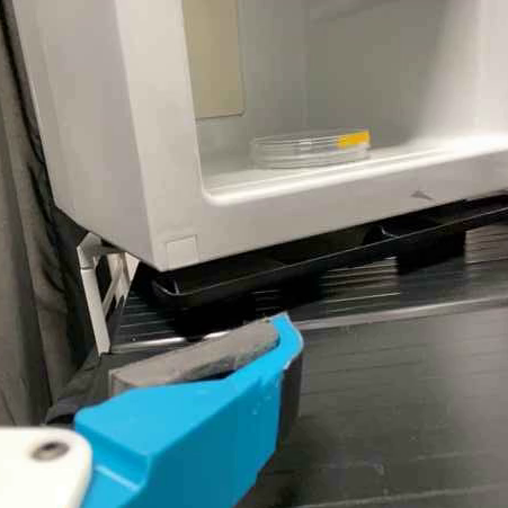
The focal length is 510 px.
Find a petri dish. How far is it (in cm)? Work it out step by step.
Pixel: (311, 148)
Opposite edges: (251, 153), (369, 146)
Apparent span = √((369 - 251)² + (153 - 146)²) = 118 px
Actual span ≈ 9.7 cm
Distance from the camera = focal length · actual span / apparent span = 510 · 9.7 / 118 = 41.9 cm
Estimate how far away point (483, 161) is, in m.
0.37
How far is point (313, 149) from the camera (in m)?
0.41
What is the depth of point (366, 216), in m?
0.35
